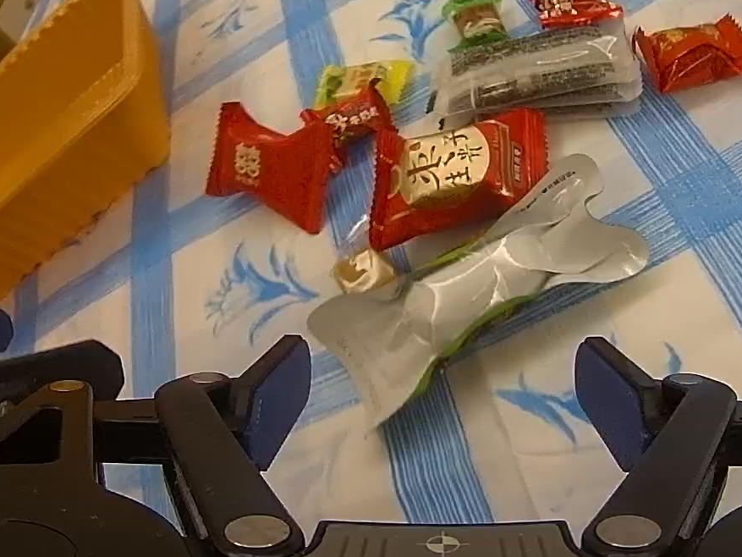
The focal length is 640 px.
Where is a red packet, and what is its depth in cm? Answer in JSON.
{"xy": [450, 179], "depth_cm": 22.2}
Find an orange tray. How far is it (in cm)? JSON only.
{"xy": [3, 205], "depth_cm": 28.0}
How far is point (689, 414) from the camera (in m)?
0.080
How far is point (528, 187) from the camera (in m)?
0.223
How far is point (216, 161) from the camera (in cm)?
28.7
